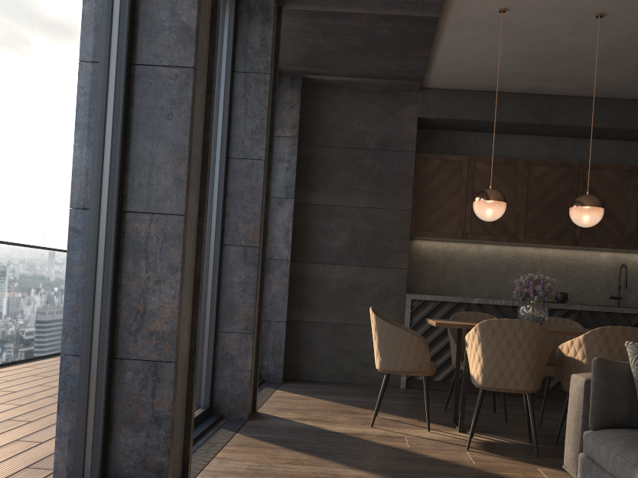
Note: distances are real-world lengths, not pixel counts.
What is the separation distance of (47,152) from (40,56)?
294 mm

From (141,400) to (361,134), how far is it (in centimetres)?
471

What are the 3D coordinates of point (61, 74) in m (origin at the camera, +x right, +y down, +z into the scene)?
(-0.85, -0.54, 2.33)

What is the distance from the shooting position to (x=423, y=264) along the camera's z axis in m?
7.31

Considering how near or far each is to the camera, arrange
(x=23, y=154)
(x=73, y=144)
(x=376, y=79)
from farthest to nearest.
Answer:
(x=376, y=79), (x=73, y=144), (x=23, y=154)

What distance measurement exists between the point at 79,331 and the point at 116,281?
31cm

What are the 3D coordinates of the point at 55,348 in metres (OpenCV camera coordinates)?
(-0.91, 0.38, 2.35)

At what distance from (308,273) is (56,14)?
4794 mm

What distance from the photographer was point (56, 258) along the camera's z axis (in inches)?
92.0

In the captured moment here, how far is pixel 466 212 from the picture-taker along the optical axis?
22.9 feet

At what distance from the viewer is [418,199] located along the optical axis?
7.03 meters

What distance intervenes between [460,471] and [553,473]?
1.76 ft

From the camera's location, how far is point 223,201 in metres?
4.70

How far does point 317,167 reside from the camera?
6985 millimetres

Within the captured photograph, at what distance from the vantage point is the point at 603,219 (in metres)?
6.88

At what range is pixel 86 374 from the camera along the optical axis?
2.61 m

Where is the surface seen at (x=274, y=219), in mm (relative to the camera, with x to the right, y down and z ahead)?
(-433, -182, 6635)

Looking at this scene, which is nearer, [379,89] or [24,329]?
[24,329]

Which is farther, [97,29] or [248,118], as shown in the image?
[248,118]

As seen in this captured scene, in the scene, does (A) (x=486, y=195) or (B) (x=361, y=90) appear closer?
(A) (x=486, y=195)

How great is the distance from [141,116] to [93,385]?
1103mm

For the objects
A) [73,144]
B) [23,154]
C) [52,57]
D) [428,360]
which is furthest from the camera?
[428,360]

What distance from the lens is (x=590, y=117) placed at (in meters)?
6.83
